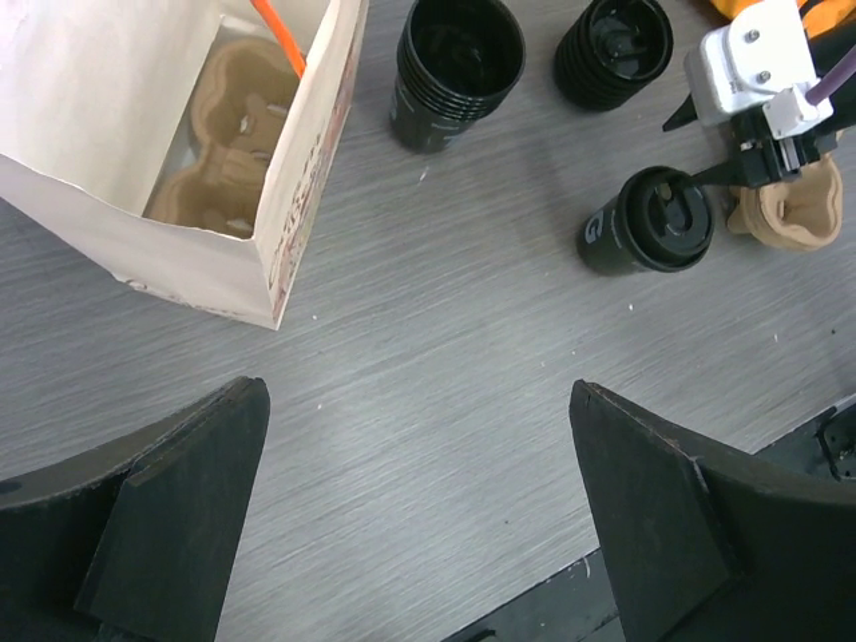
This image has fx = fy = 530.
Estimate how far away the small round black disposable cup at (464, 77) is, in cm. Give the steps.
Real size ≈ 8.5 cm
Opposite edges: (398, 68), (516, 84)
Size in pixels = sqrt((516 - 398)^2 + (84 - 68)^2) = 119 px
Distance from the camera = focal length * real size / size in pixels = 530 * 8.5 / 119 = 37.9 cm
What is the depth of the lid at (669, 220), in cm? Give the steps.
Real size ≈ 7.8 cm
Opposite edges: (654, 171), (684, 263)
Size in pixels = sqrt((684 - 654)^2 + (263 - 171)^2) = 97 px
Distance from the camera = focal length * real size / size in pixels = 530 * 7.8 / 97 = 42.6 cm
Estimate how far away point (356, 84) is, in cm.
47.1
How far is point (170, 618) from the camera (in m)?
0.093
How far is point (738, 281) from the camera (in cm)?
56.4
